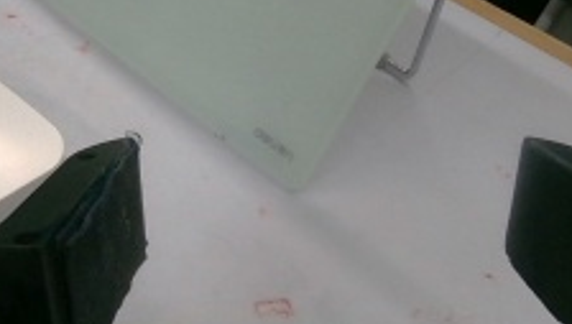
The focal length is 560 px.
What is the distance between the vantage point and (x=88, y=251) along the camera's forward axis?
0.243 ft

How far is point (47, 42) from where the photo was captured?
0.280 meters

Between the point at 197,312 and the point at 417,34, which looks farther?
the point at 417,34

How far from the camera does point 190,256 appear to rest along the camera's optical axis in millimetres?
209

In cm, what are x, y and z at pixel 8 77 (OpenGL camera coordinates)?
(-12.7, 3.9, -25.3)

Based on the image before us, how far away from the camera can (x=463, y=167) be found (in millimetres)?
299

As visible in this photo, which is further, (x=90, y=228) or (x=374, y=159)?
(x=374, y=159)

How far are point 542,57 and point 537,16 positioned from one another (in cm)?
136.8

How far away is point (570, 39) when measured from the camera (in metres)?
1.600

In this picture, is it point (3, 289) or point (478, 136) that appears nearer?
point (3, 289)

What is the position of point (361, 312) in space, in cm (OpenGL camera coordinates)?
(2.9, -5.7, -21.2)

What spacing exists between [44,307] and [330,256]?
170mm

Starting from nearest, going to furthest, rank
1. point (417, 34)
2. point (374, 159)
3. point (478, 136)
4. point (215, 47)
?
point (215, 47), point (374, 159), point (478, 136), point (417, 34)

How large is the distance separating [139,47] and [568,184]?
230 mm

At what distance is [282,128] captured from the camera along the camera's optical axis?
0.806ft

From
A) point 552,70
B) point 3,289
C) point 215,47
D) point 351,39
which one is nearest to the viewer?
point 3,289

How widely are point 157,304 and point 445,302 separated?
4.55 inches

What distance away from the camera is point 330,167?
10.59 inches

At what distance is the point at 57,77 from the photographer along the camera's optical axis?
0.263 meters

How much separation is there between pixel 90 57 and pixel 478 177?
0.211 meters

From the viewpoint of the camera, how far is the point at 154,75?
27.3 centimetres

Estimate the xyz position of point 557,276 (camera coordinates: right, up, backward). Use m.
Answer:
(0.044, -0.018, -0.089)
